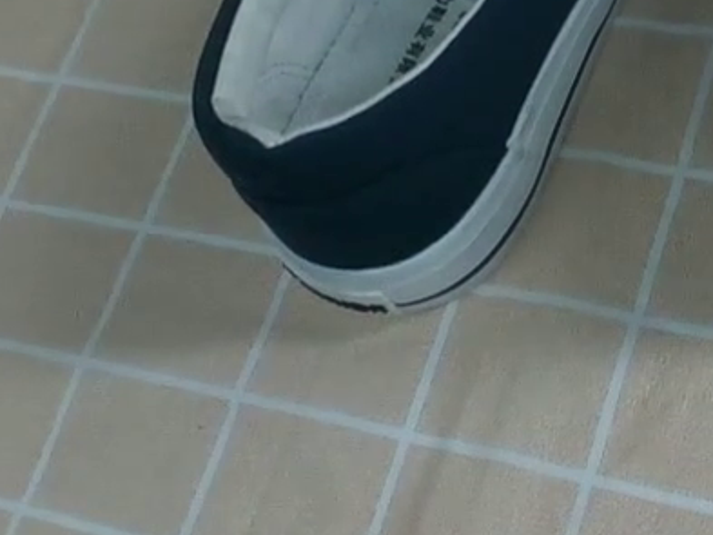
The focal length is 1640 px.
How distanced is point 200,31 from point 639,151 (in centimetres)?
14.3

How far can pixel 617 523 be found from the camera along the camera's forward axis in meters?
0.369

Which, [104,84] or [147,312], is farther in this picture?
[104,84]

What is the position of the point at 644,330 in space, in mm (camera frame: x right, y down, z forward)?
(68, 15, 384)

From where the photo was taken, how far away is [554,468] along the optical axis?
380mm

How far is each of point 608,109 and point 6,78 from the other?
19.1 cm

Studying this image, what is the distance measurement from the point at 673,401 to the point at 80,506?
15.4 cm

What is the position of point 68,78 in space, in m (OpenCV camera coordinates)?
(-0.084, -0.056, 0.492)

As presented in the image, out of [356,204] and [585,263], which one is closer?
[356,204]

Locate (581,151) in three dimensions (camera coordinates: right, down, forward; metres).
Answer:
(0.057, -0.029, 0.411)

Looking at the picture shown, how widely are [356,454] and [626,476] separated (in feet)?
0.224

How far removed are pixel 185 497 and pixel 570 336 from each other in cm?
10.4

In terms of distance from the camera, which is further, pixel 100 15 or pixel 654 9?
pixel 100 15

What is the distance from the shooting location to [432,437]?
0.396m

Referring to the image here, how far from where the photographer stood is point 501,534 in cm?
37.9

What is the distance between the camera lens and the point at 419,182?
36.9 centimetres

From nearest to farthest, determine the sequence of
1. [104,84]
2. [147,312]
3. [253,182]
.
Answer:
[253,182], [147,312], [104,84]

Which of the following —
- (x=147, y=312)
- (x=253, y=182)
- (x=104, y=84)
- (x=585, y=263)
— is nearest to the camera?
(x=253, y=182)

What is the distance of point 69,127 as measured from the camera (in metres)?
0.485

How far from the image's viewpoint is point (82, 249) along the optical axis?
0.464m

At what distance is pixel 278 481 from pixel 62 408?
70 mm

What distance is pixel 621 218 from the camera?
15.70 inches

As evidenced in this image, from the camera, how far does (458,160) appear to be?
37.3cm
